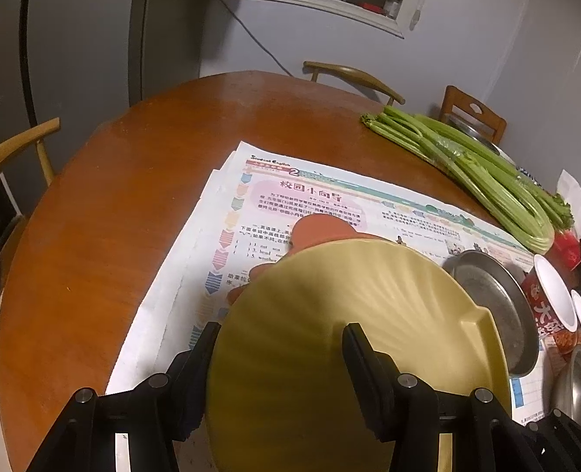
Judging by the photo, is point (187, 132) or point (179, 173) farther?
point (187, 132)

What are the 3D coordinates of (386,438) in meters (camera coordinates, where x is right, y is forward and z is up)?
(0.028, 0.057, -0.057)

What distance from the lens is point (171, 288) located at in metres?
0.154

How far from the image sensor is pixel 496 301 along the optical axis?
0.218m

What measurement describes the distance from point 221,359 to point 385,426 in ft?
0.208

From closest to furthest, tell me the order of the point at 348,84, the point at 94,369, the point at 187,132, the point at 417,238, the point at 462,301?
1. the point at 94,369
2. the point at 462,301
3. the point at 417,238
4. the point at 187,132
5. the point at 348,84

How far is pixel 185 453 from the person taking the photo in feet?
0.302

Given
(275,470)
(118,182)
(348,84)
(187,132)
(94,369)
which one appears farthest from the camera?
(348,84)

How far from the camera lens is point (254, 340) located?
10.3cm

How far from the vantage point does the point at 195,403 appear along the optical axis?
7.0 cm

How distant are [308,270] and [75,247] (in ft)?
0.566

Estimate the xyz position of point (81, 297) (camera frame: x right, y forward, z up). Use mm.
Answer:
(-136, 132, -37)

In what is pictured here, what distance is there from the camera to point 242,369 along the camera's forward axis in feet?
0.304

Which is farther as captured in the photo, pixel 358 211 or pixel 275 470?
pixel 358 211

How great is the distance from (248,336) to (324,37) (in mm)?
1354

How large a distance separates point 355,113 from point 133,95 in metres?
0.624

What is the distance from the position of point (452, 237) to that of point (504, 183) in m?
0.217

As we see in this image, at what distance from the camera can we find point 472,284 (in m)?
0.225

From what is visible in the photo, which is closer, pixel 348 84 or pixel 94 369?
pixel 94 369

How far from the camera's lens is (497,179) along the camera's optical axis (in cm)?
35.4

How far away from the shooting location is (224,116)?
340 millimetres

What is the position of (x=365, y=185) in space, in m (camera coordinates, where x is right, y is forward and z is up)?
(0.085, 0.291, 0.057)

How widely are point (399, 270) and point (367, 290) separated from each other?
0.081 ft
